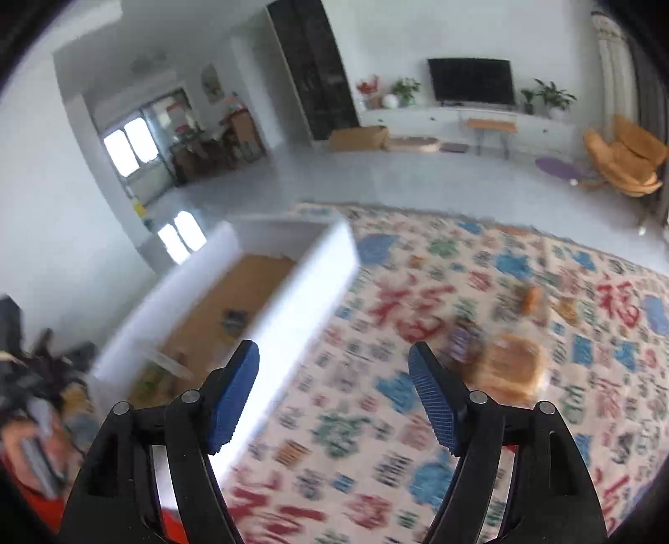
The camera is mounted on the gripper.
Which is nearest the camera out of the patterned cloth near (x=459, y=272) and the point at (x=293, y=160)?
I'd say the patterned cloth near (x=459, y=272).
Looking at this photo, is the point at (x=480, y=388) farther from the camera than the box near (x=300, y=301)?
no
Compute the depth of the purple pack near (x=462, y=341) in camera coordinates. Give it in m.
About 0.276 m from the camera.
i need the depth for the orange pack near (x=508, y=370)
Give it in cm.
Estimated at 20.4 cm.
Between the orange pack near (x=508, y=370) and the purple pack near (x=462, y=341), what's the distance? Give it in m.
It's about 0.078 m.
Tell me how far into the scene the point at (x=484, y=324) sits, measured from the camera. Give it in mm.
About 296 mm.
